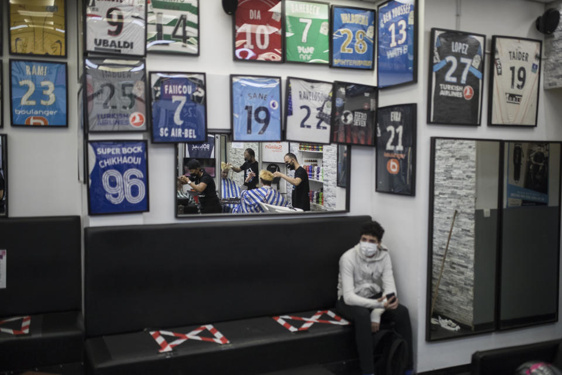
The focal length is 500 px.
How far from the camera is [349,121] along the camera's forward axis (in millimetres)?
4539

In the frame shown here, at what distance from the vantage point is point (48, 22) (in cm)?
426

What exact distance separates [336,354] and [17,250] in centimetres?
276

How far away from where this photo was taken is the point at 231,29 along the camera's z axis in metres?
4.18

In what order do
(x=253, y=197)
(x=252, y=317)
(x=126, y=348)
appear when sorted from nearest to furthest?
(x=126, y=348)
(x=252, y=317)
(x=253, y=197)

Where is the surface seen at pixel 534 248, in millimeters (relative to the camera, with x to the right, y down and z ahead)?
(2297, 550, 4527)

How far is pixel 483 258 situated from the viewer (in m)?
4.32

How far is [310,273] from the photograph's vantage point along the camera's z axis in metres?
4.34

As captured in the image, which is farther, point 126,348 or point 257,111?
point 257,111

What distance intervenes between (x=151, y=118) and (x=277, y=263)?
157 cm

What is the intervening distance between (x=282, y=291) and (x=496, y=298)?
1876mm

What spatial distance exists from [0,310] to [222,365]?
6.54 feet

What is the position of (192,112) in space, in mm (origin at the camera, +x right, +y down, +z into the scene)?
(-707, -599, 4004)

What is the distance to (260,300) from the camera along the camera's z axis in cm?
418

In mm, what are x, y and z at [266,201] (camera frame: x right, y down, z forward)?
(-152, 140, 5086)

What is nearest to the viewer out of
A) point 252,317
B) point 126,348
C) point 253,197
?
point 126,348

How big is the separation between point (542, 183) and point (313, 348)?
8.44ft

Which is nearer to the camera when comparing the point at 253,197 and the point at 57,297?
the point at 57,297

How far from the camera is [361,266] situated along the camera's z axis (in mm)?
4105

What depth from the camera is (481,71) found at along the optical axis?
4.22m

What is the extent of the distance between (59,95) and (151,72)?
1042mm

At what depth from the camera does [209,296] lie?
400 cm
